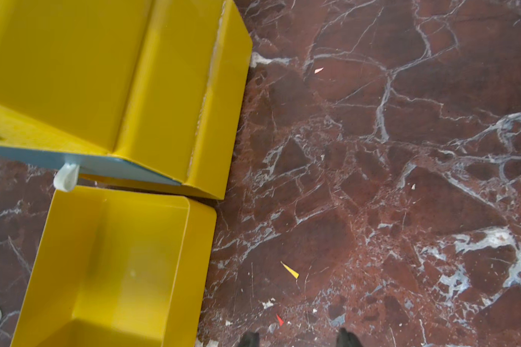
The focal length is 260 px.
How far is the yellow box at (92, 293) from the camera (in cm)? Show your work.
Physical span: about 19.9 cm
Edge pixels: (32, 274), (197, 327)
Span in the image = sqrt((197 - 32)^2 + (327 - 274)^2) = 173 px
Distance = focal length * physical span / span in the image = 260 * 19.9 / 173 = 29.9 cm
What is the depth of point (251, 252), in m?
0.297
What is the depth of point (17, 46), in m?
0.115
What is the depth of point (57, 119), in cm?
13.4
